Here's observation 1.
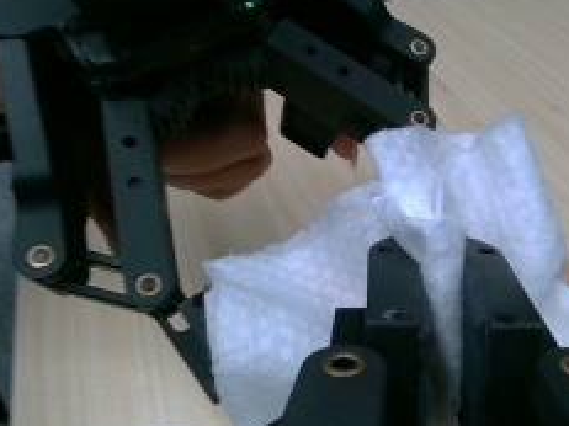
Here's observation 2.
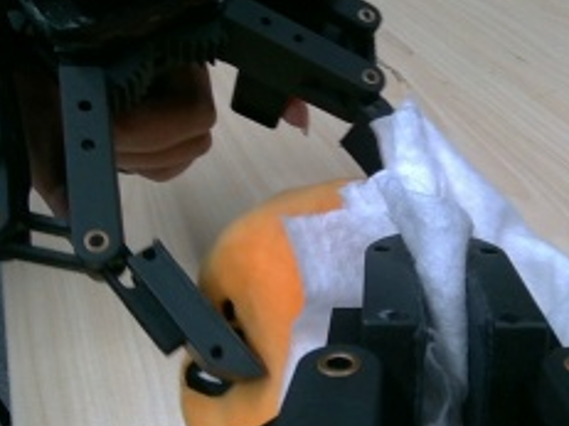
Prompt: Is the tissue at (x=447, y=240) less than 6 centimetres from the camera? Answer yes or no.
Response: no

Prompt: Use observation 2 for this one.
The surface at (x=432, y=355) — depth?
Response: 8.3 centimetres

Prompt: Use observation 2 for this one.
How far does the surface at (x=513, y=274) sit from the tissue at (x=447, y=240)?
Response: 1.5 centimetres

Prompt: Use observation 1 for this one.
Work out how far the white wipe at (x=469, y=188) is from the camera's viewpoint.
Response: 11.1 centimetres

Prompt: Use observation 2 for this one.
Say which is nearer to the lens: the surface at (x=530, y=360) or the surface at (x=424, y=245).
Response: the surface at (x=530, y=360)

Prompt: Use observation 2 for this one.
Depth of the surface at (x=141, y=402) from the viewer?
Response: 22.9 centimetres

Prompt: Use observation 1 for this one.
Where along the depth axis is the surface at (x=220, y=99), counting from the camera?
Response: 17.2 centimetres

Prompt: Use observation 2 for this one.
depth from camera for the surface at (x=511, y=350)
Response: 6.8 centimetres

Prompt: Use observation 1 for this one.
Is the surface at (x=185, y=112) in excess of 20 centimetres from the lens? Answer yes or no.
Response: no

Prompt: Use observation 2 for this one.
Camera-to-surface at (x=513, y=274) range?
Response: 8.3 centimetres

